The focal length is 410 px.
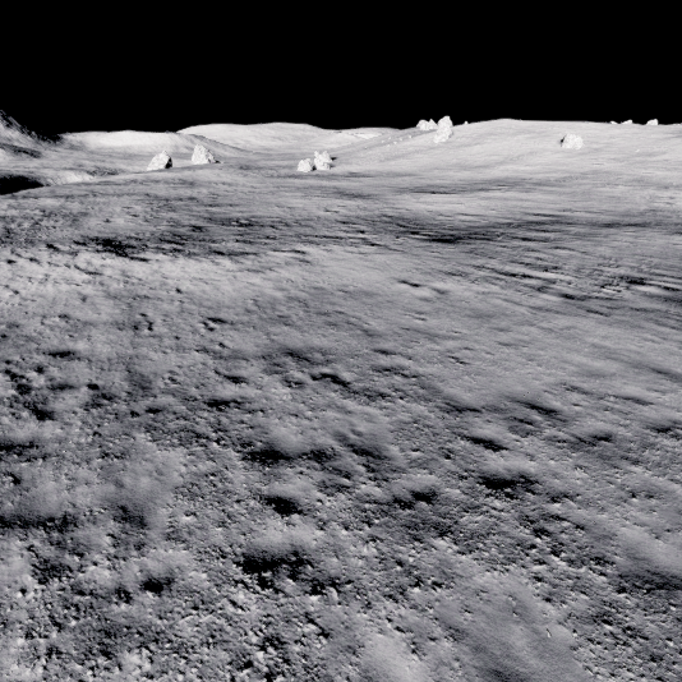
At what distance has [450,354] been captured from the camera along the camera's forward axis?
11527 millimetres

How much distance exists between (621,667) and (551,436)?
409 cm

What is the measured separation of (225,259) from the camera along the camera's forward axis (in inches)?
804

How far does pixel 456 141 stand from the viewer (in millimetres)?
78968

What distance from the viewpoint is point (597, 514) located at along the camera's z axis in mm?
6791

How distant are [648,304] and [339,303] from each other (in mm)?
11126

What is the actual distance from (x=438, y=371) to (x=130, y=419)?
7318mm

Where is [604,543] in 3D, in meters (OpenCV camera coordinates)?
(3.78, 2.89, 6.32)

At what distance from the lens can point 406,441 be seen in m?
8.19

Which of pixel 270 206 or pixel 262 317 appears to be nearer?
pixel 262 317

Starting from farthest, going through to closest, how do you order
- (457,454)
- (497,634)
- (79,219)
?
(79,219), (457,454), (497,634)

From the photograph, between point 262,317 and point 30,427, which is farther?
point 262,317

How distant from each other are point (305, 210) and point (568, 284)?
2476 centimetres

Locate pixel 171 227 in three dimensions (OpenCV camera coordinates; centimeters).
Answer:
(-1223, -820, 2831)

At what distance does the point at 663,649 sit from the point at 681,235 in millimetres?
29916

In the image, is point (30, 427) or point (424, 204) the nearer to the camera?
point (30, 427)

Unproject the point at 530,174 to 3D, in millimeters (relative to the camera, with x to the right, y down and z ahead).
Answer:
(26097, -23252, 56852)

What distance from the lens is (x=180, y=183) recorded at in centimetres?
5705

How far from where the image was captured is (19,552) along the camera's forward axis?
576 cm

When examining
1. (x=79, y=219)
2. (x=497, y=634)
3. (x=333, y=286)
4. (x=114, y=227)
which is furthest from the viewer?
(x=79, y=219)

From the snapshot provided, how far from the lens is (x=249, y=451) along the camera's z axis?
7.78m

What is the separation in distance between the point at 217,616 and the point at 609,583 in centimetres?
507

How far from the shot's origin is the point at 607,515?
6.78m
